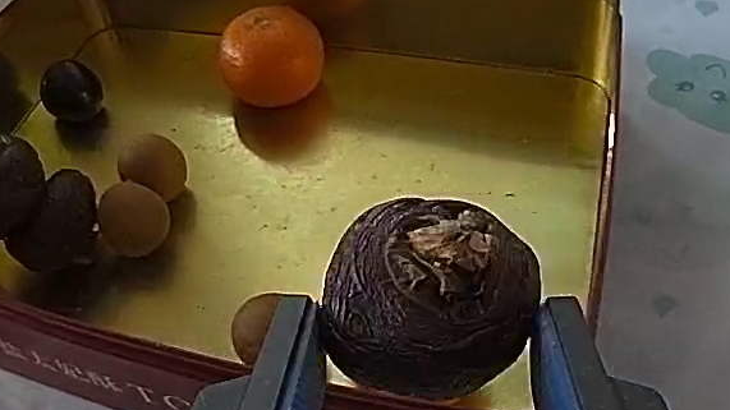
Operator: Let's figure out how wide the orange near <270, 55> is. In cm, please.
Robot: 4.1 centimetres
